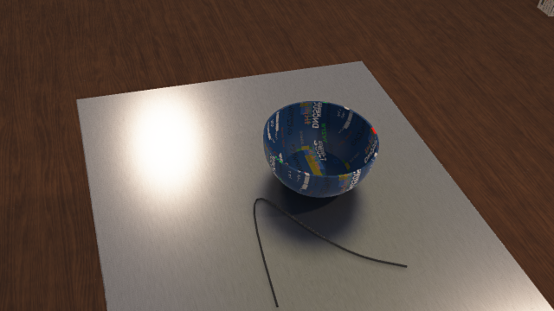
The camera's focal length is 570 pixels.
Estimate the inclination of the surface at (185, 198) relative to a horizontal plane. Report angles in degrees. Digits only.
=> 0
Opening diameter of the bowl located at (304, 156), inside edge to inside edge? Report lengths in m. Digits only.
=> 0.20
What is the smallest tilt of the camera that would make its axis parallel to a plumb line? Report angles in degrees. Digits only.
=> 47
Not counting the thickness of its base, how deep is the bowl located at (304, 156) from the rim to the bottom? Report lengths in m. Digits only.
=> 0.09
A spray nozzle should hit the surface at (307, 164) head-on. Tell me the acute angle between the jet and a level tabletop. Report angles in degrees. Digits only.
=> 90
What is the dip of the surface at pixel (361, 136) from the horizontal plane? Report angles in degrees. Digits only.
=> 76
